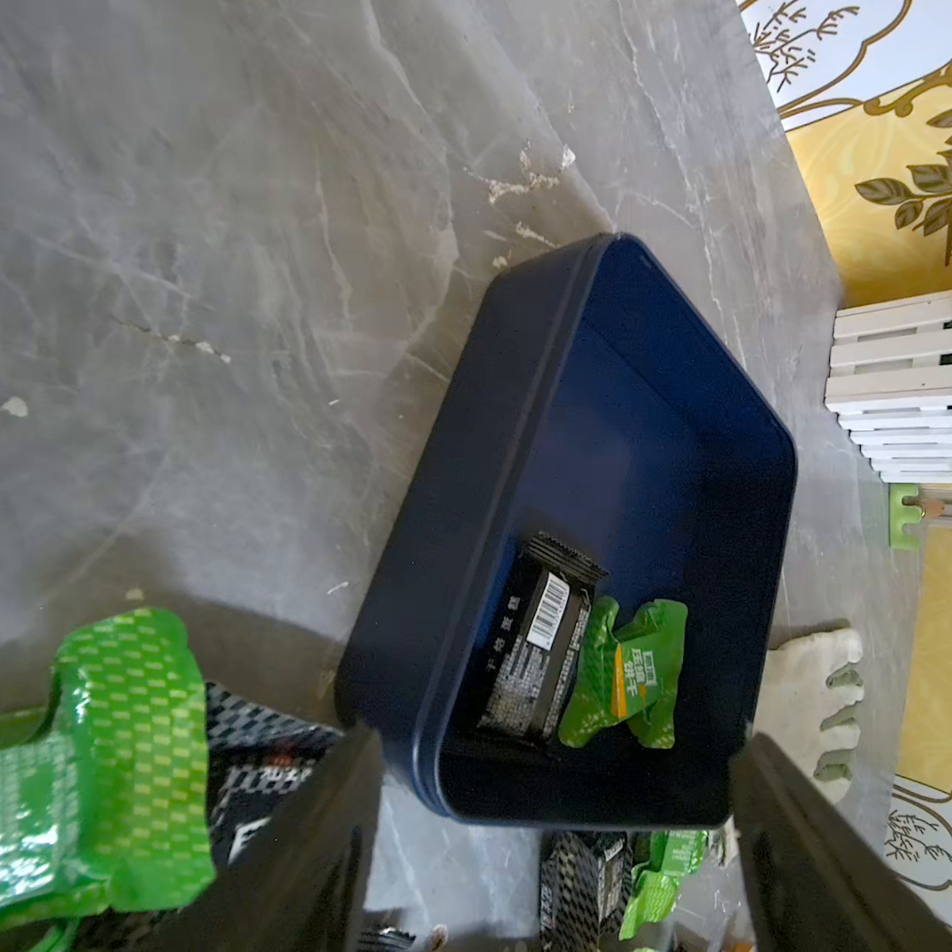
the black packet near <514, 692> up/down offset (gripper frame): 0.084 meters down
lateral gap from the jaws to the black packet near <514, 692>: 0.013 meters left
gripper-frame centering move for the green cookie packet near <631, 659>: 0.040 meters right, 0.105 meters down
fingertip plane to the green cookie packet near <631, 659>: 0.124 meters
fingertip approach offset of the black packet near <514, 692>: 0.087 meters
